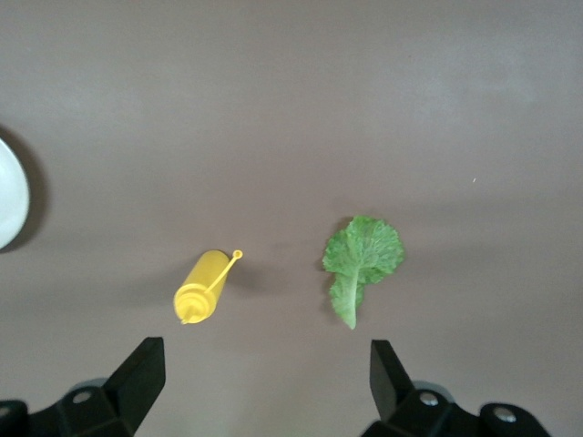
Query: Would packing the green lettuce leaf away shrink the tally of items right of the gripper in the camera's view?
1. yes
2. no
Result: 1
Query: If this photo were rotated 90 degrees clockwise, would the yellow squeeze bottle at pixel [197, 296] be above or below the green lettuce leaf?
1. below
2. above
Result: 2
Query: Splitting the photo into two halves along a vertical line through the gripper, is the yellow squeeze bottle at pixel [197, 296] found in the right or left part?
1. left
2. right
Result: 1
